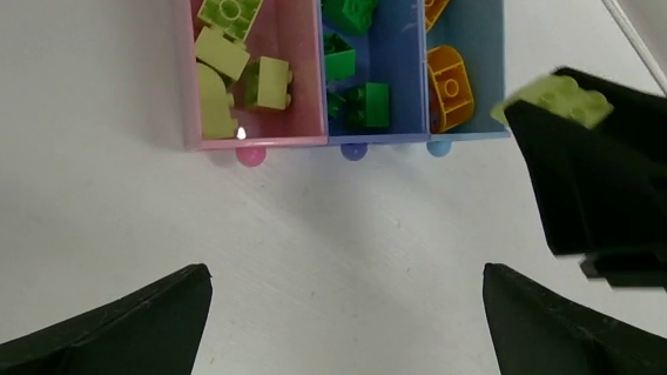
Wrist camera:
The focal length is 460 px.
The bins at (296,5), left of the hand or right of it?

left

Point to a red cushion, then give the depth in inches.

Not in the image.

